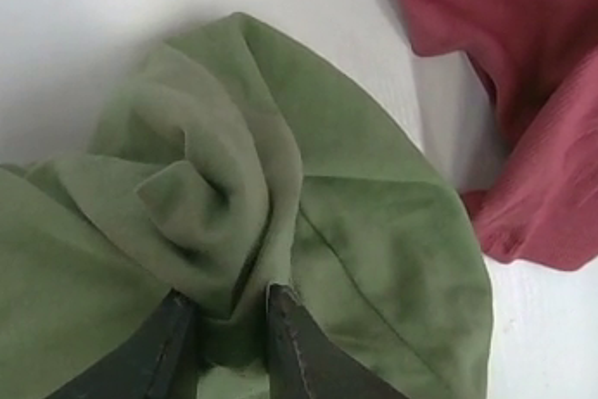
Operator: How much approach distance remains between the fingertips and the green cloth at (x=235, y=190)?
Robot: 0.026 metres in the pointing direction.
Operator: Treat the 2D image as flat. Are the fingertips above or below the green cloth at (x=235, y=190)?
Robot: In the 2D image, the fingertips are below the green cloth at (x=235, y=190).
